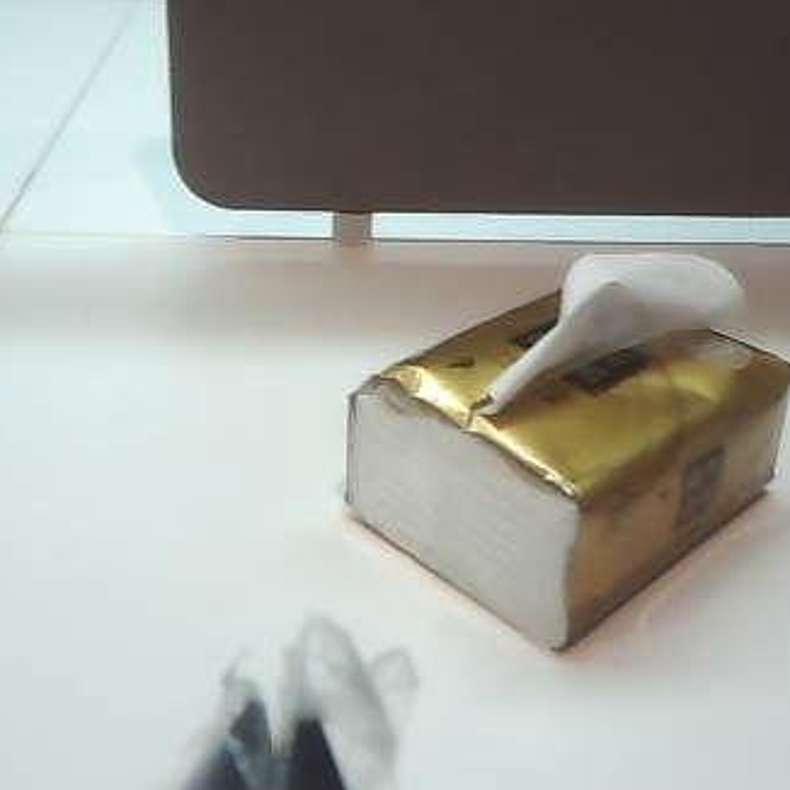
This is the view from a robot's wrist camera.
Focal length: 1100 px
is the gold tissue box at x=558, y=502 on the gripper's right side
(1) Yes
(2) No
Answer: 1
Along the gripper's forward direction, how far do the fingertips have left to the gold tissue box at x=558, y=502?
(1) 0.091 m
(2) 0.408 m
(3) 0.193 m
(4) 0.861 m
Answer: 3
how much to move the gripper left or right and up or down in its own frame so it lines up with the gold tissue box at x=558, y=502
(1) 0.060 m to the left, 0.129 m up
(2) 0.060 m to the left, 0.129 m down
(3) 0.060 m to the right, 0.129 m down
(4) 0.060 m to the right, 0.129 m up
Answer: 3
